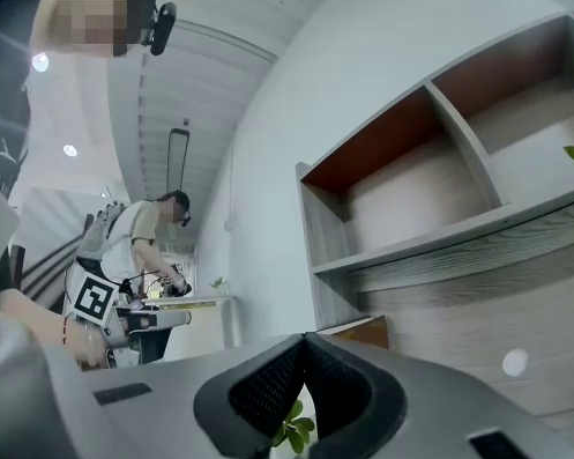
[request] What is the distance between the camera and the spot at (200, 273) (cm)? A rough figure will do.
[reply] About 285 cm.
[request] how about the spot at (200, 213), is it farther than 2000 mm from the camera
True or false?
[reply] True.
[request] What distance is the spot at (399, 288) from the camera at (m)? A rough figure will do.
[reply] About 0.29 m.
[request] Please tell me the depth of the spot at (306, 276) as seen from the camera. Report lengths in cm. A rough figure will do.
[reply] About 56 cm.
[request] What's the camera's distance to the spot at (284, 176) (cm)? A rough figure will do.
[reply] About 76 cm.
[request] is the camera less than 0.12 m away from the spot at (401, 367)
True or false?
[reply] True.
